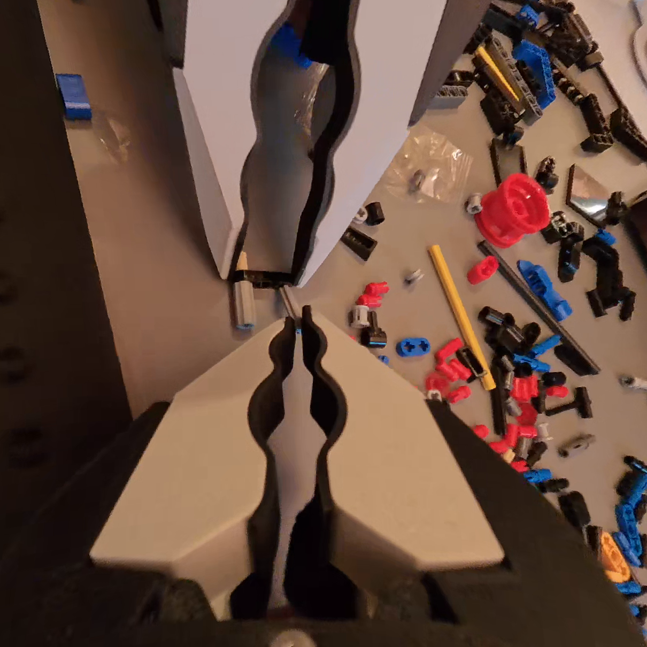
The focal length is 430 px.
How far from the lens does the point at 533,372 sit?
8.59 inches

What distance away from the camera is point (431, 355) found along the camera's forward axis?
19.4 cm

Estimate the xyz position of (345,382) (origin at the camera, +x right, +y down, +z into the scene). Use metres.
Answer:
(0.005, 0.014, 0.100)

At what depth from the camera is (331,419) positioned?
100mm

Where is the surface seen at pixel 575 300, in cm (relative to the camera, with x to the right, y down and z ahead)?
(14.0, -1.1, 25.2)

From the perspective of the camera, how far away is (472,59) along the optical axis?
275mm

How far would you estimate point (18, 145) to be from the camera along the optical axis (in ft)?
0.410

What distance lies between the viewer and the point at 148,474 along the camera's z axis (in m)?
0.073

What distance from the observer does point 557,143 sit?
0.292 meters

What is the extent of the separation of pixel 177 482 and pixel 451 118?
245mm

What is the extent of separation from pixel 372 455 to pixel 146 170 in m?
0.136

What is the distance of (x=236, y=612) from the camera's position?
0.405 ft

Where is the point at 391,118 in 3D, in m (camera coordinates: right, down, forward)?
(0.020, -0.061, 0.139)

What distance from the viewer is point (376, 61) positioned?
13.0 cm
